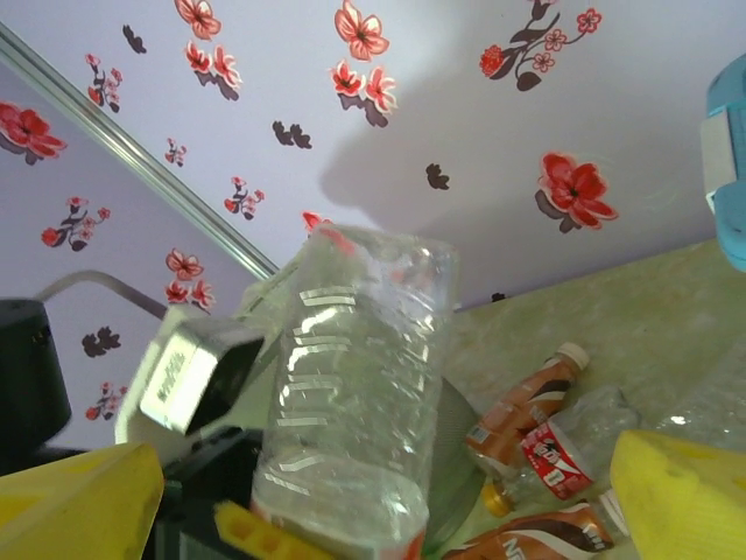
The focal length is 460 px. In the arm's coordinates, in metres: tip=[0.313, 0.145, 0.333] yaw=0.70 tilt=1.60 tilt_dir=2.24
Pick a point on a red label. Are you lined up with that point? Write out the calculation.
Red label: pixel (557, 471)
Where the gripper would land, going straight down: below the picture
Offset right in the picture ≈ -0.041 m
Offset up in the picture ≈ 0.217 m
Picture right, in the arm's axes = (cos(yaw), sin(yaw)) = (cos(0.70), sin(0.70)) = (0.765, 0.644)
Picture up, in the arm's axes = (-sin(yaw), cos(yaw)) = (-0.644, 0.765)
Move = offset right × picture right + offset up × picture up = -0.041 × (0.765, 0.644) + 0.217 × (-0.644, 0.765) = (-0.171, 0.140) m
Goal = tip + move = (0.313, 0.145) + (-0.171, 0.140) = (0.142, 0.285) m
Length of the move = √((-0.171)² + 0.140²) = 0.221 m
Lined up (within 0.02 m)? 0.221 ≥ 0.02, so no
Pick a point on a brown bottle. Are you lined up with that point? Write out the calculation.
Brown bottle: pixel (534, 399)
Where the gripper would land, going straight down: below the picture
Offset right in the picture ≈ -0.030 m
Offset up in the picture ≈ 0.306 m
Picture right, in the arm's axes = (cos(yaw), sin(yaw)) = (cos(0.70), sin(0.70)) = (0.765, 0.644)
Picture up, in the arm's axes = (-sin(yaw), cos(yaw)) = (-0.644, 0.765)
Move = offset right × picture right + offset up × picture up = -0.030 × (0.765, 0.644) + 0.306 × (-0.644, 0.765) = (-0.220, 0.215) m
Goal = tip + move = (0.313, 0.145) + (-0.220, 0.215) = (0.093, 0.360) m
Length of the move = √((-0.220)² + 0.215²) = 0.308 m
Lined up (within 0.02 m)? 0.308 ≥ 0.02, so no
